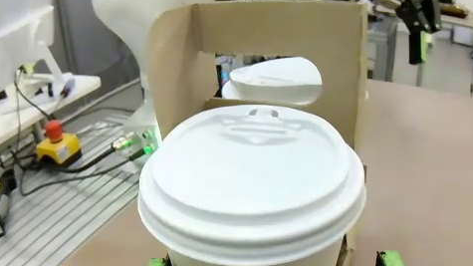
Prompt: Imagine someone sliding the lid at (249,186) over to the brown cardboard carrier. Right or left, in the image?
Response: right

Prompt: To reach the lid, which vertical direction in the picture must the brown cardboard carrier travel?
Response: down

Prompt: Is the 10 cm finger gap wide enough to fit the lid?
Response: yes

